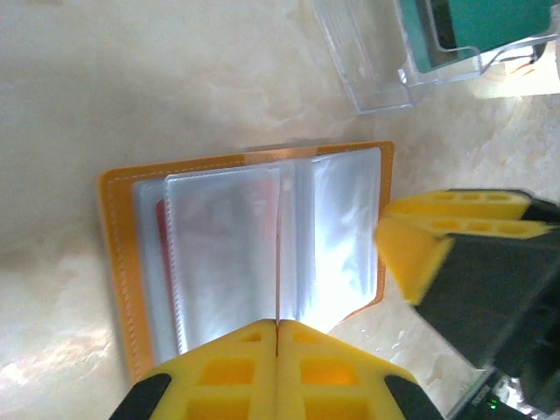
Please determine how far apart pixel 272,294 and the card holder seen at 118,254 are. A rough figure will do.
approx. 7cm
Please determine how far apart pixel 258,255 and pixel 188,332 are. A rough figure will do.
approx. 4cm
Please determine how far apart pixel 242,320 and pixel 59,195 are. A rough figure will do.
approx. 9cm
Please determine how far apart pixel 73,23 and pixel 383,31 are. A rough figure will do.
approx. 15cm
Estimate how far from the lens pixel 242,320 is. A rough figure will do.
approx. 15cm
